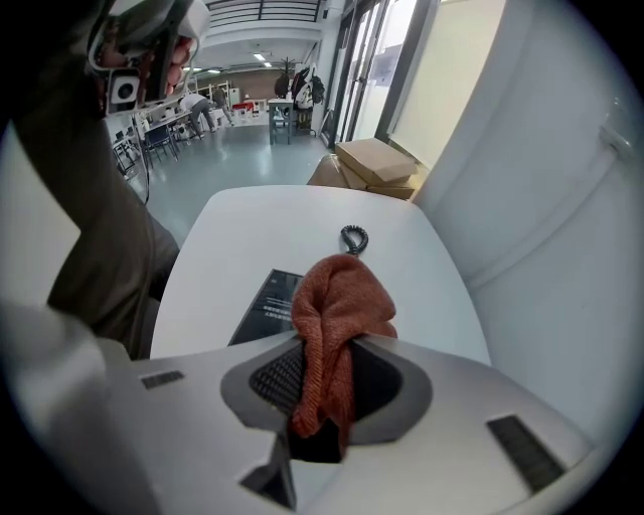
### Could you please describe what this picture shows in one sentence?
A gripper holds a reddish-brown cloth over a white table with a dark flat object and a black coiled loop on it, in a large room with cardboard boxes, furniture and a person bending over in the background.

### Estimate depth: the cloth at x=339, y=301. Answer in a sentence.
Along the camera's viewing axis, the cloth at x=339, y=301 is 10.3 cm out.

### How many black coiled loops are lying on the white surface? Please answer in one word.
One

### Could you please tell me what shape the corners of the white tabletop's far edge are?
Rounded

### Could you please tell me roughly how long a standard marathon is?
About 42 kilometres

### Tell me how far it is between the cloth at x=339, y=301 and the spot at pixel x=344, y=145. Answer in a sentence.
The estimated distance from the spot at pixel x=344, y=145 to the cloth at x=339, y=301 is 61.8 cm.

